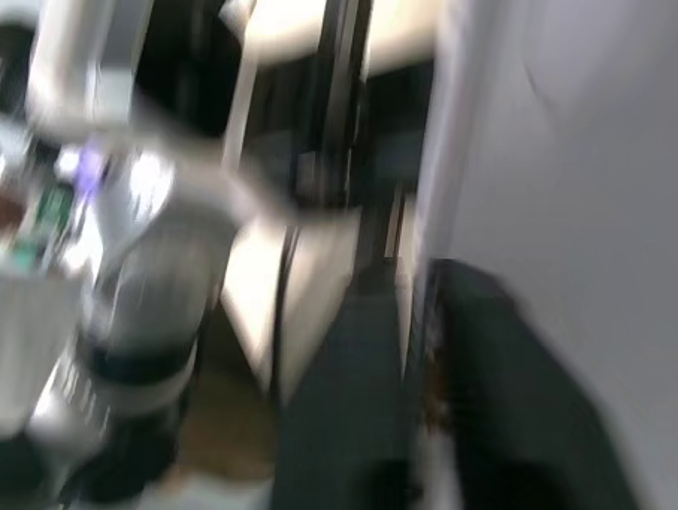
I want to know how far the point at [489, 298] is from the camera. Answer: 8.1 centimetres
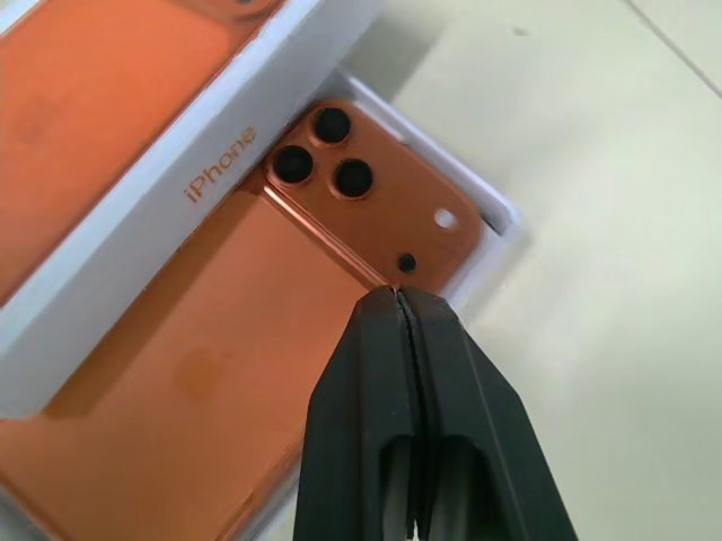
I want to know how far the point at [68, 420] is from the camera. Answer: 11.3 centimetres
